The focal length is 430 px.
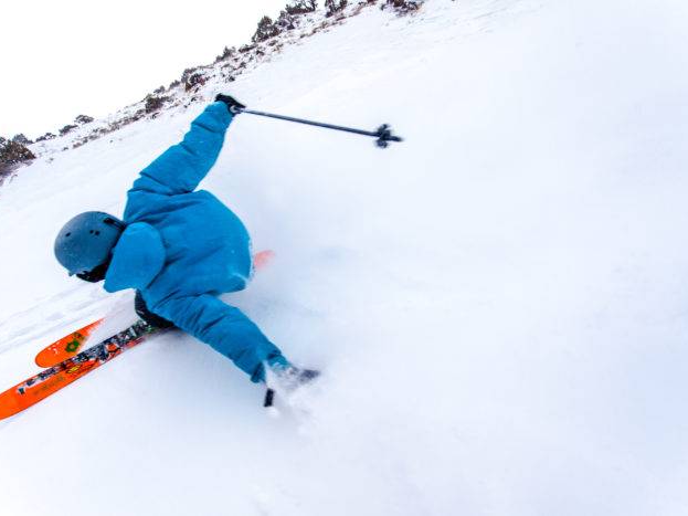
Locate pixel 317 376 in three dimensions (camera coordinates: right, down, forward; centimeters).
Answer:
(-13, 59, 218)

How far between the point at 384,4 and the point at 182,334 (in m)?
6.08

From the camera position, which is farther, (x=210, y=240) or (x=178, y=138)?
(x=178, y=138)

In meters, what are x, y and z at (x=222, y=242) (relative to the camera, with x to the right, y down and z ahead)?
(-0.69, -0.09, 2.46)

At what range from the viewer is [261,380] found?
2.11m

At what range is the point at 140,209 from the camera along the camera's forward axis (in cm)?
248

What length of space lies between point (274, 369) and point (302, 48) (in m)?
6.68

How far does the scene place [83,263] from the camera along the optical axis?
2.22 m

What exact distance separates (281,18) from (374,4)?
4615 mm

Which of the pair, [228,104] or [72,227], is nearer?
[72,227]

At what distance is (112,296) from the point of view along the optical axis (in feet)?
12.0

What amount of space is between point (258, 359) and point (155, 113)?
25.9 feet

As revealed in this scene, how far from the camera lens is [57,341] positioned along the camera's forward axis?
131 inches

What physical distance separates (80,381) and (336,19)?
24.2 ft

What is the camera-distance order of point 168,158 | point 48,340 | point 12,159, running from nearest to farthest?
point 168,158 → point 48,340 → point 12,159

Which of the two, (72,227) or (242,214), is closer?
(72,227)

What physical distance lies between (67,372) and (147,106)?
792 cm

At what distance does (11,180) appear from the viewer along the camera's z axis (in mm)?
8244

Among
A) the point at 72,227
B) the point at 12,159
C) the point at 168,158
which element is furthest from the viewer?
the point at 12,159

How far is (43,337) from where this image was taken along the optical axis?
3.56m

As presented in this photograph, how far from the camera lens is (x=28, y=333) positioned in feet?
12.1

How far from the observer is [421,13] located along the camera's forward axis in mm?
5738

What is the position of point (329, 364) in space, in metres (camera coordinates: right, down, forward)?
(-0.08, 0.55, 2.24)
